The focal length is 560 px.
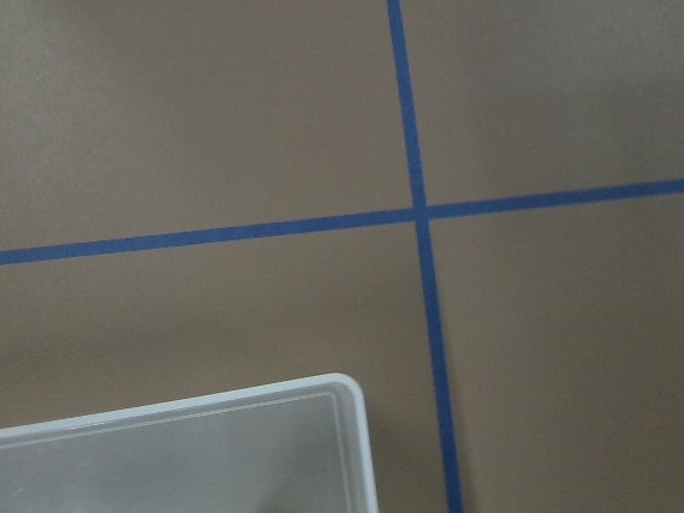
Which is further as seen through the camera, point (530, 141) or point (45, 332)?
point (530, 141)

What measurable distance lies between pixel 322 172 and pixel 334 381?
6.78 inches

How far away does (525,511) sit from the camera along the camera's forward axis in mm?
376

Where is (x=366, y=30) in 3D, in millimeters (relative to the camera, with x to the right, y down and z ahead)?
(18, -172, 423)

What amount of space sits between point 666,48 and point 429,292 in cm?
26.4

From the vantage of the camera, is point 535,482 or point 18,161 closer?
point 535,482

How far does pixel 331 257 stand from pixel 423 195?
0.08 metres

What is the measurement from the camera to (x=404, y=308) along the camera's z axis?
39.5 cm

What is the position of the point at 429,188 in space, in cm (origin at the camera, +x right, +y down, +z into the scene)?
(6.4, -5.0, 40.7)

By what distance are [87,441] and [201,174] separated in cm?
19.9

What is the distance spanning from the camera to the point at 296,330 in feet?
1.28

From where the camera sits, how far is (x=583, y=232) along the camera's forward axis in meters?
0.40

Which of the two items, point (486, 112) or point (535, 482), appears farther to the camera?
point (486, 112)

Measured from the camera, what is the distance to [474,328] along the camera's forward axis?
0.39 metres

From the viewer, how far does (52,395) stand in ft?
1.25

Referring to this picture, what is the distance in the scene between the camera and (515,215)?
40.5 cm

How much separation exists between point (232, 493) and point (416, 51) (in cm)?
34.2

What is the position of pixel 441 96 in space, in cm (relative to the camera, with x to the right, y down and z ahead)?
(7.5, -12.0, 41.7)

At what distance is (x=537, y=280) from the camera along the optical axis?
0.40 meters

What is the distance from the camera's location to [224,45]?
0.42 meters

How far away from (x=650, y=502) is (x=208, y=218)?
1.187 ft
